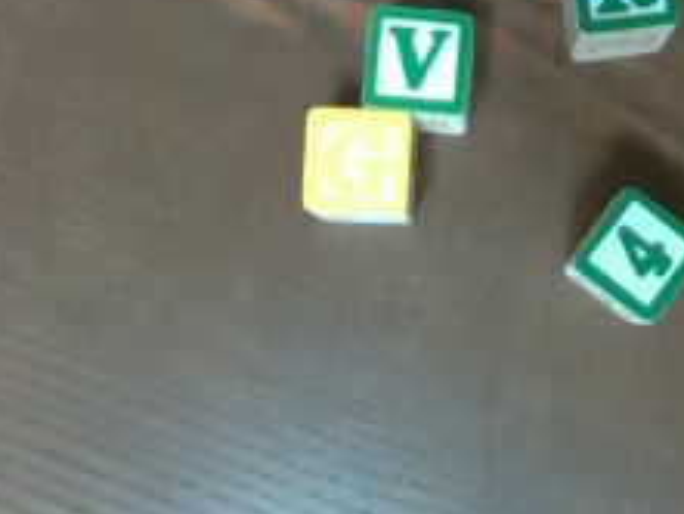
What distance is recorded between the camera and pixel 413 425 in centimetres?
32.0

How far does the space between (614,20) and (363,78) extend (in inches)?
3.27

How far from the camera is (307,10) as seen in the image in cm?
33.4

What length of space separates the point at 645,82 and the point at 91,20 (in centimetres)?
17.8

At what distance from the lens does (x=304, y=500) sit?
0.323 m

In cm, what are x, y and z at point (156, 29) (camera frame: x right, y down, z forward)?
(-5.7, -7.2, 34.0)

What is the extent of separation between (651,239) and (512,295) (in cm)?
5.2

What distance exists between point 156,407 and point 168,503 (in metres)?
0.031

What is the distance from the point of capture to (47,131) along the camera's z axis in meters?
0.342

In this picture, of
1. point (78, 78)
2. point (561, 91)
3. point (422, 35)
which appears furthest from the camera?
point (78, 78)

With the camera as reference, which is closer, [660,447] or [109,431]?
[660,447]

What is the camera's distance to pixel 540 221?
319 mm

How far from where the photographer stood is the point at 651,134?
1.036ft

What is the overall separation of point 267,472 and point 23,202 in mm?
115

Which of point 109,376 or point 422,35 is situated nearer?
point 422,35

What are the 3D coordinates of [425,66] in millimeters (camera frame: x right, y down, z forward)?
(25, -55, 296)

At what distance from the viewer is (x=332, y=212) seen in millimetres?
299

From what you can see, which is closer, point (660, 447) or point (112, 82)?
point (660, 447)

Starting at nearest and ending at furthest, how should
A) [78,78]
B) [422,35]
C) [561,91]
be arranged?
1. [422,35]
2. [561,91]
3. [78,78]

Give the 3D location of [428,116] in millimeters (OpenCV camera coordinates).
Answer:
(26, -41, 297)

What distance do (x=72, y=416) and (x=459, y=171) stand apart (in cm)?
14.4

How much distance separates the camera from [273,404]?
0.327 metres

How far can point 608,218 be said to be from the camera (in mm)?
287
